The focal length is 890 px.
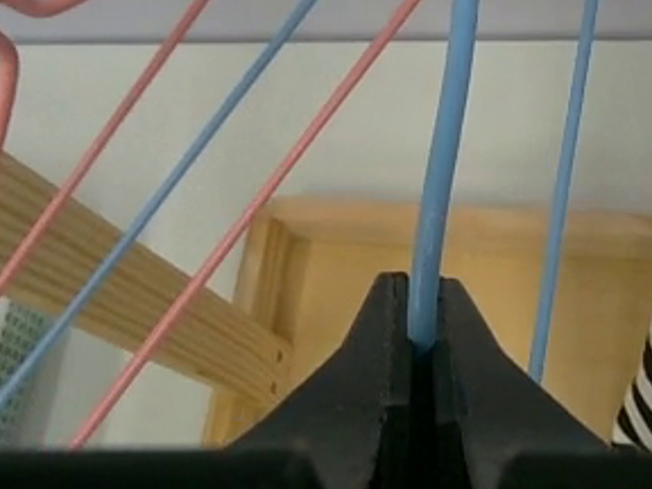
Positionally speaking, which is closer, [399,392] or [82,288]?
[399,392]

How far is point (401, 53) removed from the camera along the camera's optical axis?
707 millimetres

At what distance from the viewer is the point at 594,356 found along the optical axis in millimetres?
575

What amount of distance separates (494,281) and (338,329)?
0.379 feet

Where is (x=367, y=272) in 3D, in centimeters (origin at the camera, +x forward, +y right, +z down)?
(64.5, 3.2, 2.0)

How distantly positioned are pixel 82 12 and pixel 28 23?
0.068m

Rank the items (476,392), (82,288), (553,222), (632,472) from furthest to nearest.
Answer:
(553,222) → (82,288) → (476,392) → (632,472)

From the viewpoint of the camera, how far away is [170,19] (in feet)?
2.437

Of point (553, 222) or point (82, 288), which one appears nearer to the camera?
point (82, 288)

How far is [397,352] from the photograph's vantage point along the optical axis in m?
0.107

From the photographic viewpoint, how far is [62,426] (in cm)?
68.3

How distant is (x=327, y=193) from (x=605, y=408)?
0.260 meters

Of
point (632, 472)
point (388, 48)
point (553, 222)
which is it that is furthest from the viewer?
point (388, 48)

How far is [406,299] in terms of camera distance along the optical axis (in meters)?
0.128

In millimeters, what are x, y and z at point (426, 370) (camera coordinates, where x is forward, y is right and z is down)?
(104, 12, 15)

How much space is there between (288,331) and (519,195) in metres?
0.192

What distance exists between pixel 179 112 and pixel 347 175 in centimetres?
16.3

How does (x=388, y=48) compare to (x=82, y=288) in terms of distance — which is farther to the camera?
(x=388, y=48)

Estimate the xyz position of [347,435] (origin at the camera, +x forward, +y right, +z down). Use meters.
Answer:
(0.083, 0.002, 0.017)

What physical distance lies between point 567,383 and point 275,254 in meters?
0.221

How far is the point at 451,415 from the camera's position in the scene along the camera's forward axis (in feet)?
0.288

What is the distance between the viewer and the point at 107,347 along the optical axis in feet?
2.279

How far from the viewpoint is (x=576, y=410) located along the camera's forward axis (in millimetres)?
568
